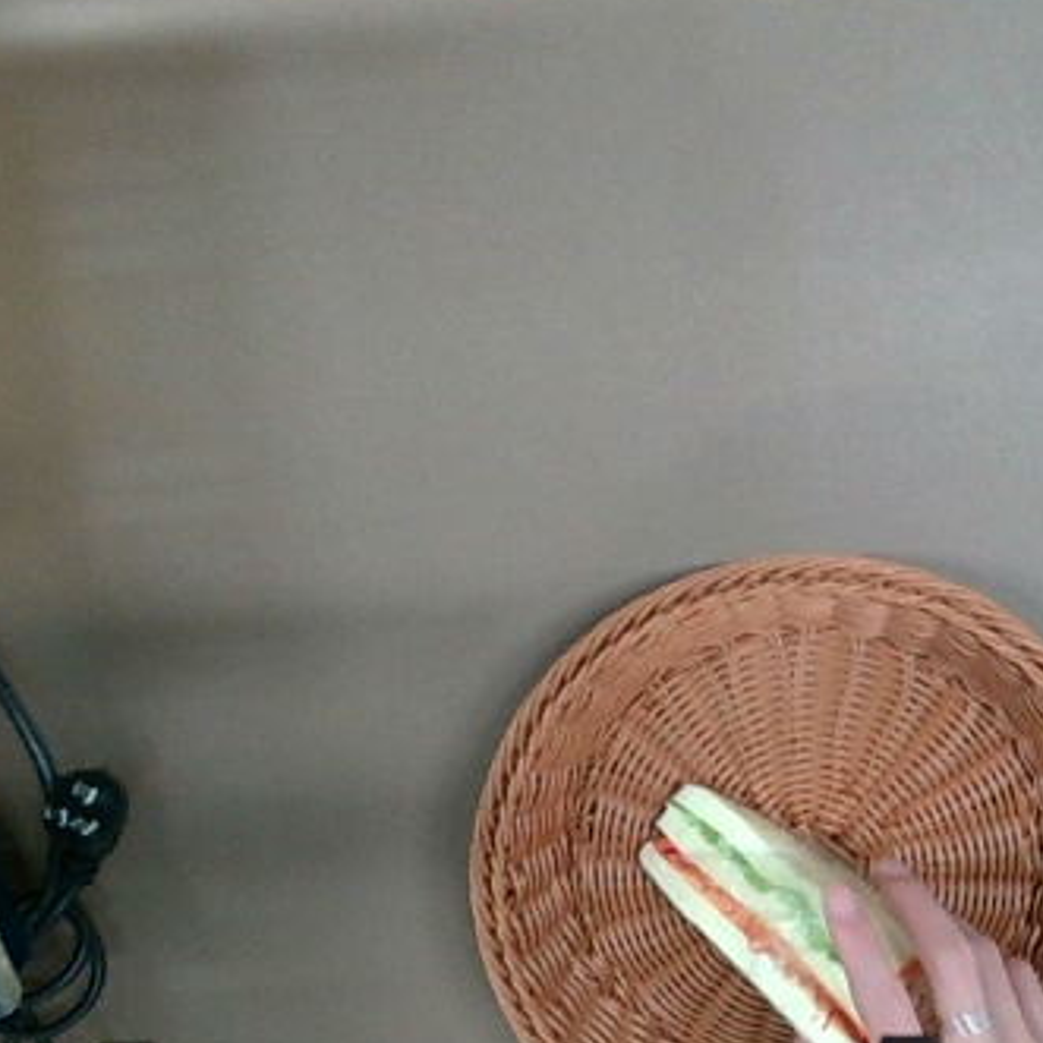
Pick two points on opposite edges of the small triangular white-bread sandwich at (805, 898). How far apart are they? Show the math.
Physical span ≈ 6.4 cm
Opposite edges: (734, 968), (845, 861)
Apparent span = √((845 − 734)² + (968 − 861)²) = 154 px
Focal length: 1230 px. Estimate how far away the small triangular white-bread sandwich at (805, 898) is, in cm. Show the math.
Depth = focal length × physical span / apparent span = 1230 × 6.4 / 154 = 51.1 cm
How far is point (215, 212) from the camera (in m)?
0.537
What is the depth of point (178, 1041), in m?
0.618
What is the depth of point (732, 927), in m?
0.508
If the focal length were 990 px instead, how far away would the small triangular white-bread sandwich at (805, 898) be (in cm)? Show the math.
Depth = focal length × physical span / apparent span = 990 × 6.4 / 154 = 41.1 cm
